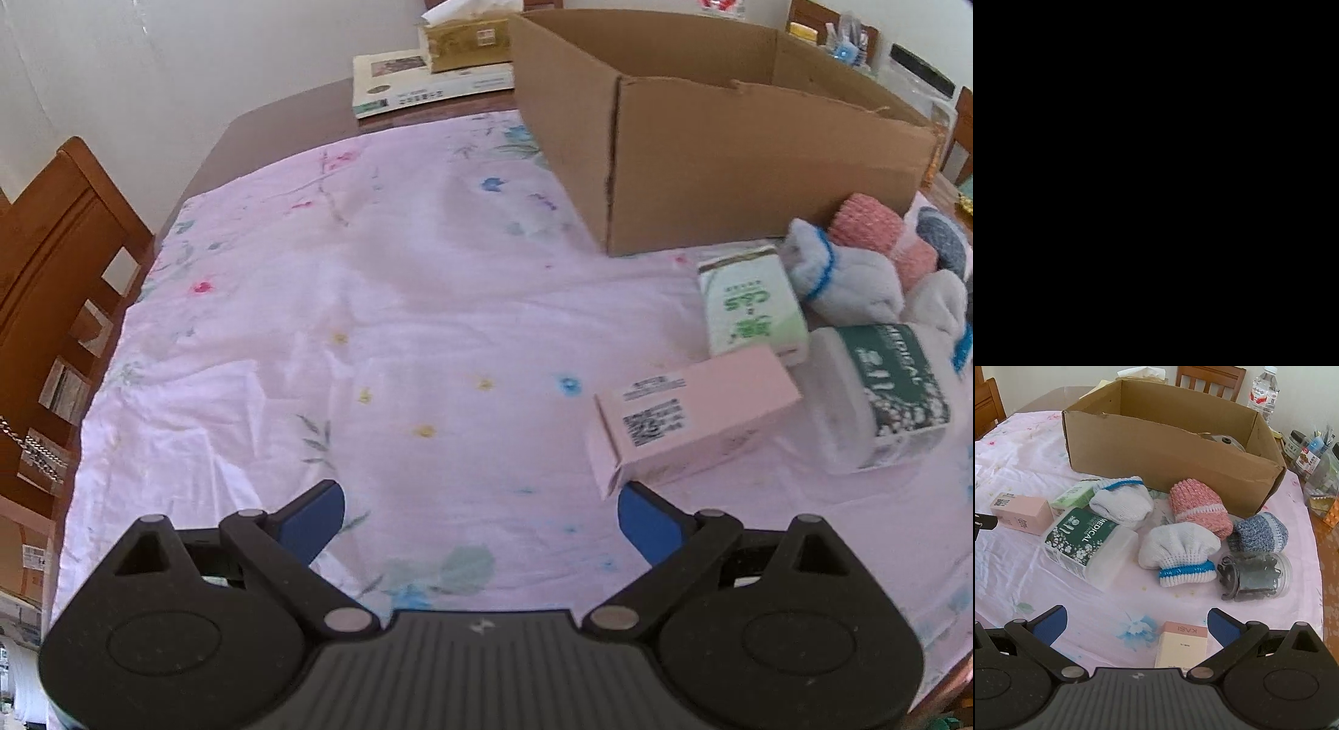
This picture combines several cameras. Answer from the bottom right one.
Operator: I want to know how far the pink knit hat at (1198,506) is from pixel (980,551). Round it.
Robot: I'd say 28 centimetres.
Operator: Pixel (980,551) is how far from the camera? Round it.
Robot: Pixel (980,551) sits about 21 centimetres away.
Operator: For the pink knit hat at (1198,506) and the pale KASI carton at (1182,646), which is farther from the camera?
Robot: The more distant is the pink knit hat.
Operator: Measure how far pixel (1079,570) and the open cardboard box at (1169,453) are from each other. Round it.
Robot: Roughly 17 centimetres.
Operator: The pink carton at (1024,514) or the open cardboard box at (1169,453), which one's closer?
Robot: It looks like the pink carton is nearer.
